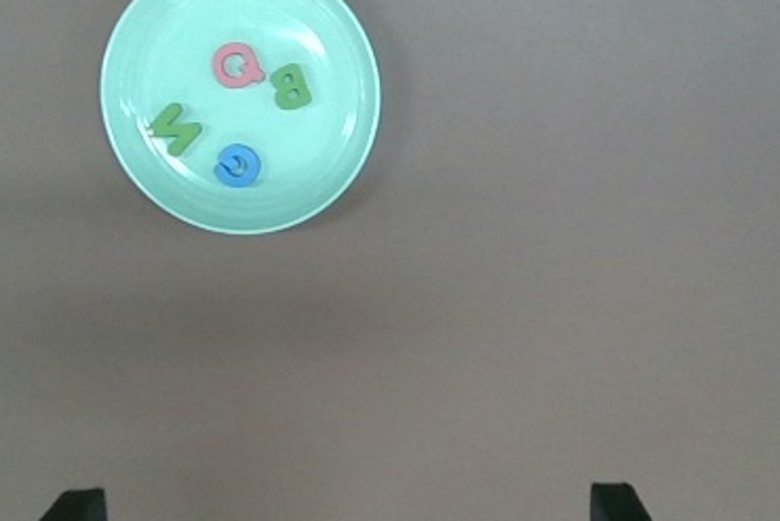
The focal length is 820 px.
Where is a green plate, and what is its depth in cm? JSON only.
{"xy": [241, 76], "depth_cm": 59.7}
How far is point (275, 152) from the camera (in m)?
0.61
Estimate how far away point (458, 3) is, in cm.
59.1
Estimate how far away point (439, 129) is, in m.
0.61
